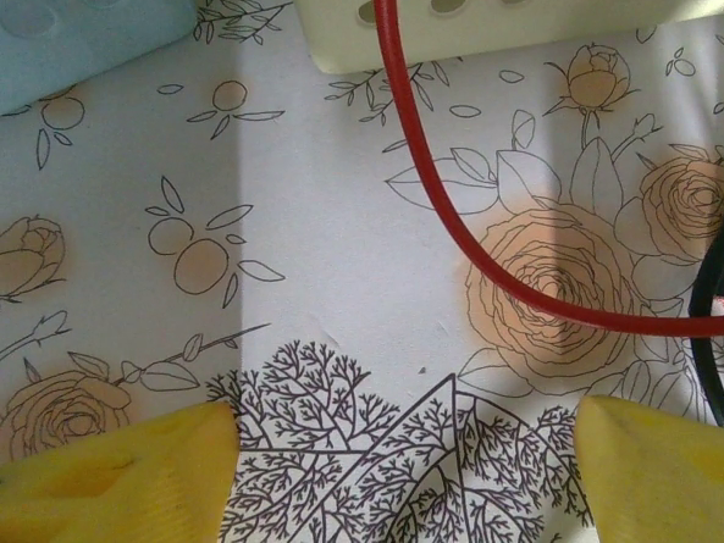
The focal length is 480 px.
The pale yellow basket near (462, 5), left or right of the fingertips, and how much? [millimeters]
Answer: Right 12 millimeters.
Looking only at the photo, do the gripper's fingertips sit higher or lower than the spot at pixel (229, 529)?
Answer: Higher.
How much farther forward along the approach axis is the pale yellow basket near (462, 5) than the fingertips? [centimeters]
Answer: About 3.9 centimeters.
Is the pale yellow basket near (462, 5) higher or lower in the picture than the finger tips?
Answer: Higher.
